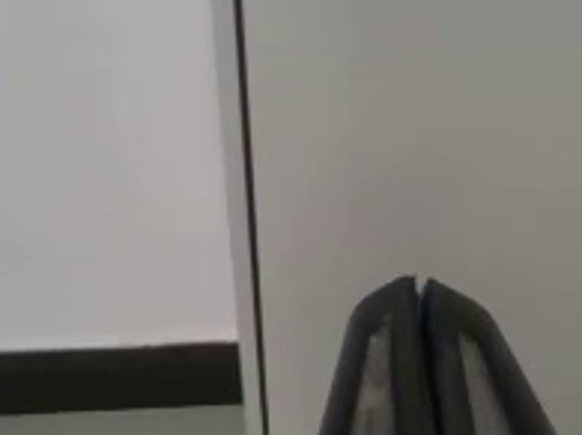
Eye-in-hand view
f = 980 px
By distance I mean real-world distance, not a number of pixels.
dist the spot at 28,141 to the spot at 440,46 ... 469 mm
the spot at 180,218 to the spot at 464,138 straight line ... 434 mm
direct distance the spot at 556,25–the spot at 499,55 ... 28 mm
